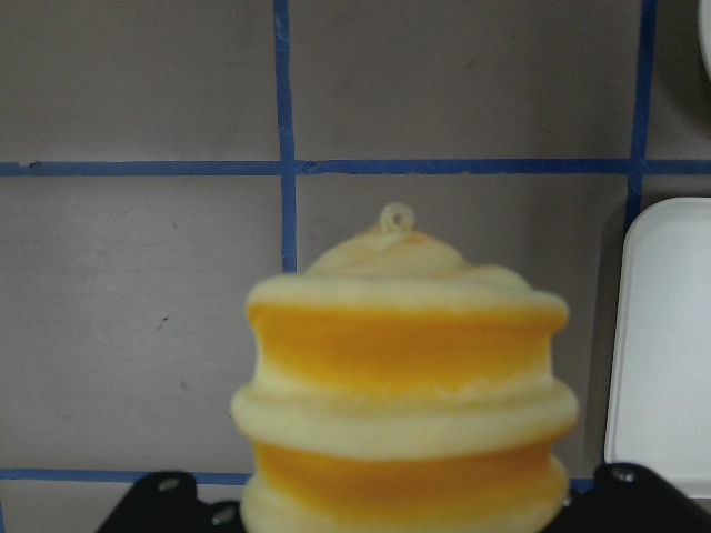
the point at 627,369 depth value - 37.5cm
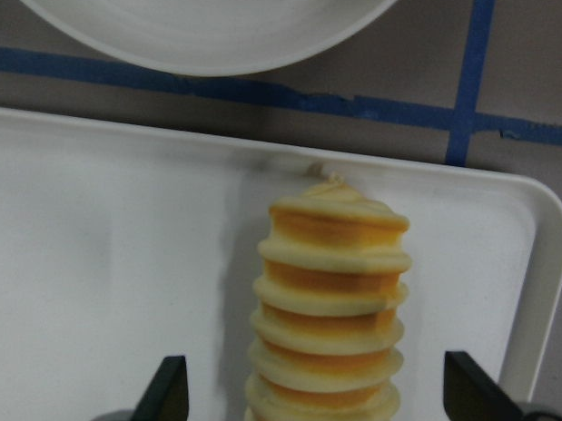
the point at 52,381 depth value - 20.0cm
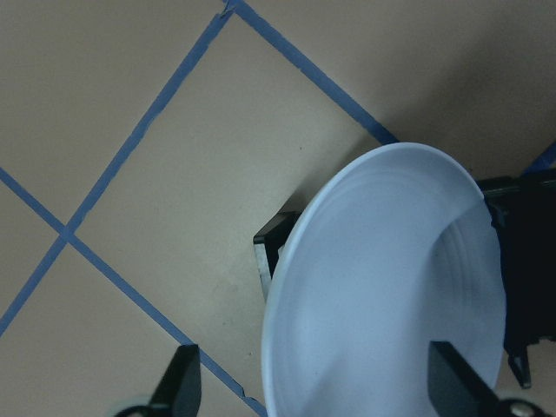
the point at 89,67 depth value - 32.0cm
